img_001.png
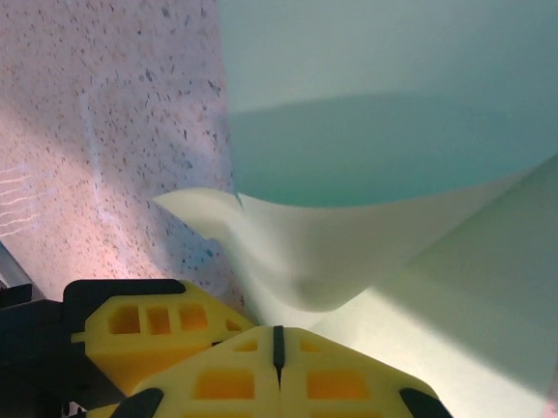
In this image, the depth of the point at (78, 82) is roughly 19.3 cm.
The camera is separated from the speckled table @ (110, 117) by 18.0 cm.
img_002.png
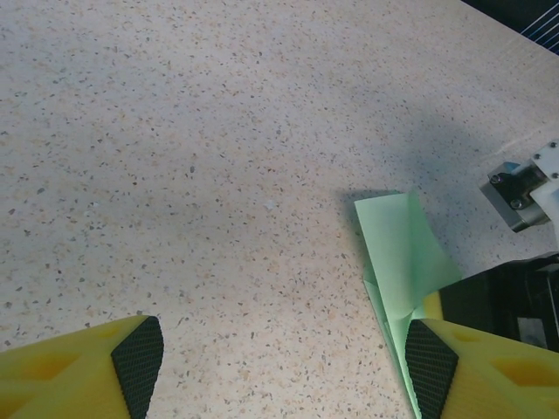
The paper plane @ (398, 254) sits 29.8 cm from the camera.
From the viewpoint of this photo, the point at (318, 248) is 27.0 cm away.
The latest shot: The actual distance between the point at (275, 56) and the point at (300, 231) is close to 17.4 cm.
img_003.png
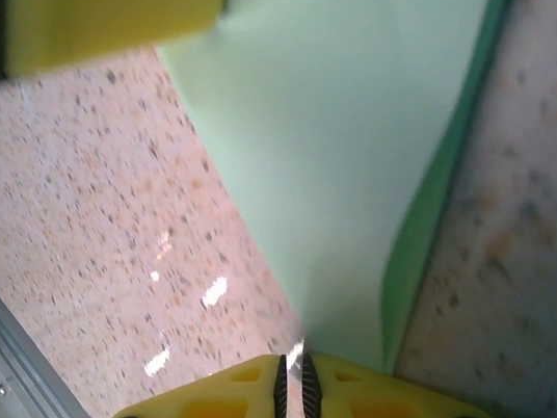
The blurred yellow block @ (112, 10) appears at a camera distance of 5.5 cm.
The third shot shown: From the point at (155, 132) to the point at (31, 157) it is 9.1 cm.
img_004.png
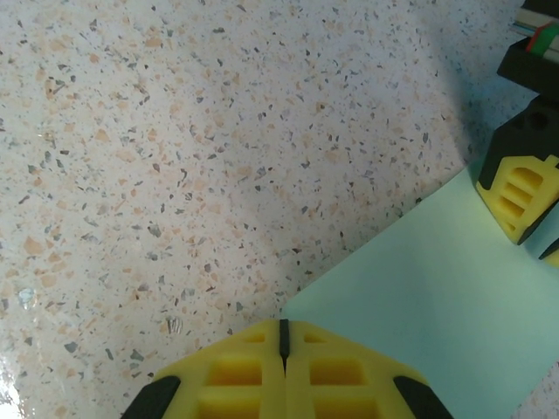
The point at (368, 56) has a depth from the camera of 14.8 cm.
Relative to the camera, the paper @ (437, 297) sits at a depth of 14.1 cm.
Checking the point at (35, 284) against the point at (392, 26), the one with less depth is the point at (35, 284).
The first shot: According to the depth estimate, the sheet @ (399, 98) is 8.4 cm from the camera.
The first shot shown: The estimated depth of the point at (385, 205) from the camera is 9.2 cm.
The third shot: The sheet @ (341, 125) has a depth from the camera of 6.9 cm.
